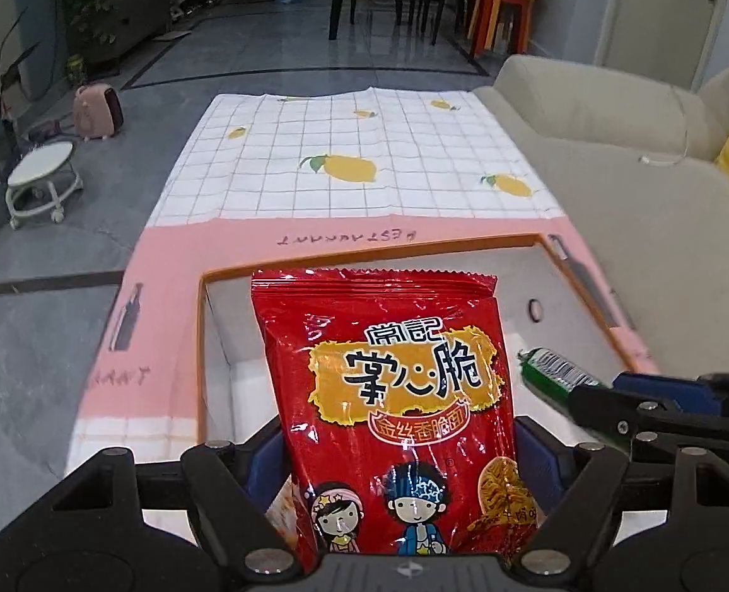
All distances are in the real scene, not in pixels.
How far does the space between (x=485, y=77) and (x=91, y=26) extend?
2.333m

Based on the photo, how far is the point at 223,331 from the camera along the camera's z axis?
0.387 metres

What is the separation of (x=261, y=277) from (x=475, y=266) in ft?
0.912

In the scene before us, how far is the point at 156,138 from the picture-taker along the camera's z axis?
1661 mm

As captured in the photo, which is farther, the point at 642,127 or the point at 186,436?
the point at 642,127

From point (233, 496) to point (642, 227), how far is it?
2.330ft

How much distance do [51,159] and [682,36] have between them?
3075 mm

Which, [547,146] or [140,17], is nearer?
[547,146]

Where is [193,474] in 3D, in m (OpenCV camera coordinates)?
(-0.035, 0.035, 0.086)

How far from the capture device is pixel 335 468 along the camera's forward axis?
122 millimetres

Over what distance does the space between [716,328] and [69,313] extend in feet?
4.192

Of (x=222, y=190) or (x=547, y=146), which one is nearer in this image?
(x=222, y=190)

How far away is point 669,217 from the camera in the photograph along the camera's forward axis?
639 millimetres

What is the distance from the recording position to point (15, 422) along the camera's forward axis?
768 mm

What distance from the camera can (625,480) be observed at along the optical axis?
8.0 centimetres

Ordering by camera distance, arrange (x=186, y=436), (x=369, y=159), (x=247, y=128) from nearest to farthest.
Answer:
(x=186, y=436) → (x=369, y=159) → (x=247, y=128)

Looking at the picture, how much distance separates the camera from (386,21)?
11.030 ft

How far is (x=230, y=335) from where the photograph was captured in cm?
39.2

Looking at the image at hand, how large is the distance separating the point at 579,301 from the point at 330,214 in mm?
346

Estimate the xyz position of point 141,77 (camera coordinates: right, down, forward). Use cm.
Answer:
(-131.3, -125.8, 230.2)

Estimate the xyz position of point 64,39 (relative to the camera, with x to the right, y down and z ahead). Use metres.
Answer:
(-1.808, -1.509, 2.049)

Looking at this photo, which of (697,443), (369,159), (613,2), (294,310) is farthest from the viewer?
(613,2)

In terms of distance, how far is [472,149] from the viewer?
0.751m
